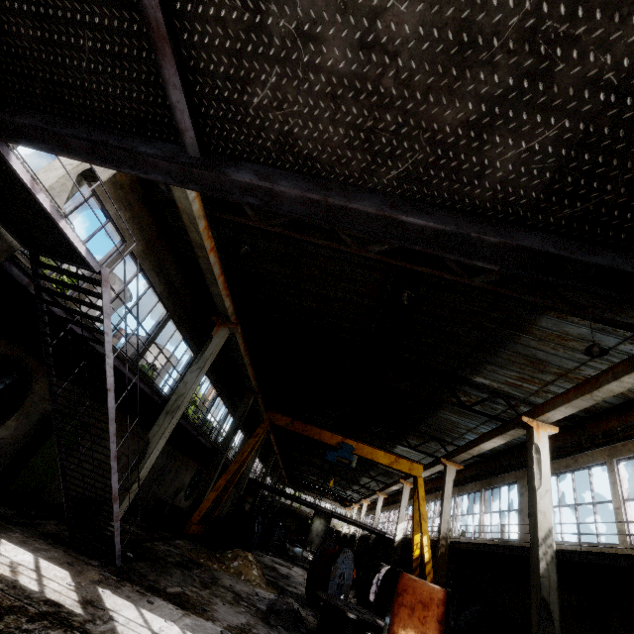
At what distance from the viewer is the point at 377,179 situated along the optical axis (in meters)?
2.06

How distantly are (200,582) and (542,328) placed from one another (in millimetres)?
12666

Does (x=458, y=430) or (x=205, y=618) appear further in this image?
(x=458, y=430)

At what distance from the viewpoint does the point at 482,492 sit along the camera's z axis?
1930 cm

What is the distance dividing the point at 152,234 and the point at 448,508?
750 inches

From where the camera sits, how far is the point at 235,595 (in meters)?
8.93

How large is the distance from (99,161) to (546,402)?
44.0 feet

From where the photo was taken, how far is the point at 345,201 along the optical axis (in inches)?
81.5

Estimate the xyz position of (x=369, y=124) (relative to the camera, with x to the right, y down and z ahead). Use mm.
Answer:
(298, -1103, 1815)

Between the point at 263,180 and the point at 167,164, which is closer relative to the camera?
the point at 263,180

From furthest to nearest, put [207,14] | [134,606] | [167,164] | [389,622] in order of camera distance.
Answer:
1. [134,606]
2. [389,622]
3. [167,164]
4. [207,14]

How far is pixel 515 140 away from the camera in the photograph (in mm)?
1644

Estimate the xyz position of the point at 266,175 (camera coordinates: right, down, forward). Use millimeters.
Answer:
(-346, -978, 2195)

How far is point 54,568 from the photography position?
19.5ft

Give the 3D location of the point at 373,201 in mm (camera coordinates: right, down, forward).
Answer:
(374, -758, 2082)

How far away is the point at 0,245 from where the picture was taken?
456 centimetres

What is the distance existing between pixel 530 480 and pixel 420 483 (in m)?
7.38

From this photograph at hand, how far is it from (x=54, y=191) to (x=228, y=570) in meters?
12.8

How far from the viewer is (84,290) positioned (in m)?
4.77

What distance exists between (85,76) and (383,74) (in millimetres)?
2046

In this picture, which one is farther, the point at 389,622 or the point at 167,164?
the point at 389,622

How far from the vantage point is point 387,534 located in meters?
24.9

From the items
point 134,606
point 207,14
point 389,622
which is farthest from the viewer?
point 134,606
